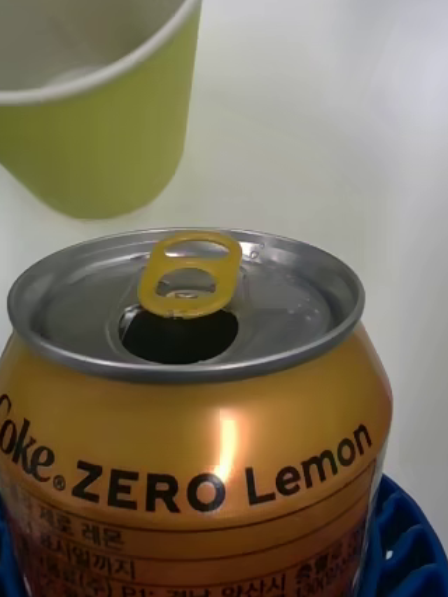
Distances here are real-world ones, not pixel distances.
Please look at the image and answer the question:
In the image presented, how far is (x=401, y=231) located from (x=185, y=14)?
30.4 centimetres

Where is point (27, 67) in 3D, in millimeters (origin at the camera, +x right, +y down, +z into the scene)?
(-173, -203, 470)

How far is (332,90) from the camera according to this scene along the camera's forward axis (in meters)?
0.532

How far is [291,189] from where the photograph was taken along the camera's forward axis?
505mm

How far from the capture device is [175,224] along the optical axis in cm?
49.2

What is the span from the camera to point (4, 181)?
49.7 centimetres

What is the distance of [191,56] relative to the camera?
33.1cm

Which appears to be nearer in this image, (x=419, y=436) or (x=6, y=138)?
(x=6, y=138)

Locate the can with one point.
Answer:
[191, 454]

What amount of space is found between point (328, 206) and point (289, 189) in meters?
0.039

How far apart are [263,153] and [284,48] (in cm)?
11.8

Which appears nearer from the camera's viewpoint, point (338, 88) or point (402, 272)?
point (402, 272)

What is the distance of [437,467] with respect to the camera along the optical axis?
0.452 meters

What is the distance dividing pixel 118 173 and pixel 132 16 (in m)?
0.142

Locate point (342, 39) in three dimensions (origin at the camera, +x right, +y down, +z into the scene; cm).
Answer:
(11.7, -25.7, 54.6)

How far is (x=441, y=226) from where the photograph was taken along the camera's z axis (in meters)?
0.503

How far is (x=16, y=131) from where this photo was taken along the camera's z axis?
0.939 feet

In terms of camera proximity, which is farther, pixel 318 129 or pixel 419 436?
pixel 318 129
